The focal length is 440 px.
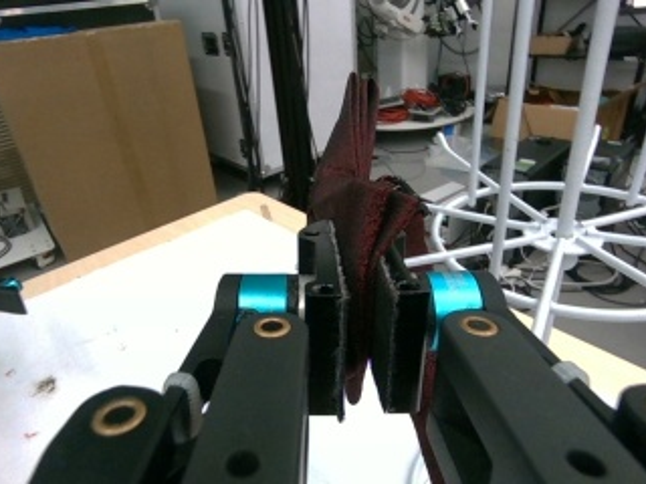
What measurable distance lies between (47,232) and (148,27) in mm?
1021

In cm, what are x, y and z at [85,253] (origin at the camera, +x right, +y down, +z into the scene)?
(-104.5, 4.9, 187.3)

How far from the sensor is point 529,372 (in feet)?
0.204

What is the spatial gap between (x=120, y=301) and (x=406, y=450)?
1.198 ft

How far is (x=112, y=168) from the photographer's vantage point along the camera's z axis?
1.831 m

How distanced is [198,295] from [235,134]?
6.576 ft

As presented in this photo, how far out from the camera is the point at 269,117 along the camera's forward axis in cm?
200.9

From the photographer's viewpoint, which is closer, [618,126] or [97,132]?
[97,132]

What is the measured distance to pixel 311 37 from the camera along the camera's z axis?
2.307 m

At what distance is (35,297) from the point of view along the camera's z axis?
529 millimetres

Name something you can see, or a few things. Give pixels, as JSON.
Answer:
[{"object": "folded dark red cloth", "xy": [360, 190]}]

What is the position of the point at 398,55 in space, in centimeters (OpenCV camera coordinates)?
(50.0, -124.4, 293.9)

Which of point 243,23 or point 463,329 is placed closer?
point 463,329

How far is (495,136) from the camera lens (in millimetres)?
2538

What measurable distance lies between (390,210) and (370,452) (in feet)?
0.885

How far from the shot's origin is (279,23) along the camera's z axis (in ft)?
4.129

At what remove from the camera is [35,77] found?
1.547 m

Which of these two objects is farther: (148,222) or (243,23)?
(148,222)
